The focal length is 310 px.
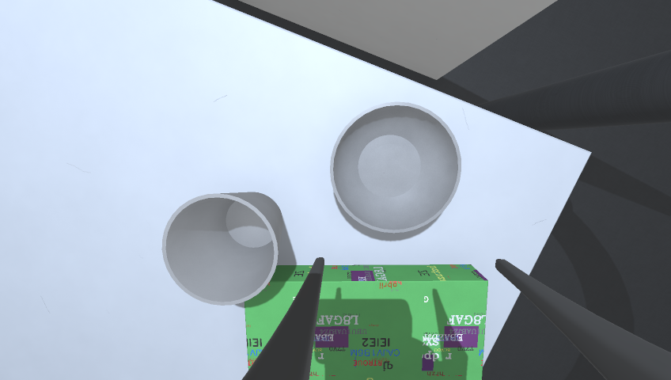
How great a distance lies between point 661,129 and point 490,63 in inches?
27.50

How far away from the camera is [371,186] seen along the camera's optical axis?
0.314m

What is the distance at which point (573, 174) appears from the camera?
313mm

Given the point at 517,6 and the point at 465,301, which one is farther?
the point at 517,6

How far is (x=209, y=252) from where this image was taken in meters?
0.282

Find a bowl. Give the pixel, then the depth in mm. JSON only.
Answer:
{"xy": [396, 167], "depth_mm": 311}

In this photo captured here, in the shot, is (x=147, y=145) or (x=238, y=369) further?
(x=238, y=369)

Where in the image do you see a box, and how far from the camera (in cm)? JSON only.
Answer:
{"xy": [382, 321], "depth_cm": 29.6}

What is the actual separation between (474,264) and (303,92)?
254 mm

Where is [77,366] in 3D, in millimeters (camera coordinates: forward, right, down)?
(354, -296, 202)

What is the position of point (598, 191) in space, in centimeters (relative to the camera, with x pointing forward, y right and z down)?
(119.7, 102.3, 0.5)

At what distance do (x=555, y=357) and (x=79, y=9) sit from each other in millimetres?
1783

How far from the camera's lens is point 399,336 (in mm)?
298

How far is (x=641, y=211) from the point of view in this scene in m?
1.206

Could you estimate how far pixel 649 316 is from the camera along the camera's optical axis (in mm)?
1270

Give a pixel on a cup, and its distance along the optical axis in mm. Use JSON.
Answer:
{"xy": [223, 246], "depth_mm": 304}

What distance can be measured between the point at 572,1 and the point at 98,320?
1571 mm

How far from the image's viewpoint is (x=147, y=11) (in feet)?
0.971

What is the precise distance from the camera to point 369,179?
31.3cm

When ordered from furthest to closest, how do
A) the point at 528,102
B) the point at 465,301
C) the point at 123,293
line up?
the point at 528,102 > the point at 123,293 > the point at 465,301
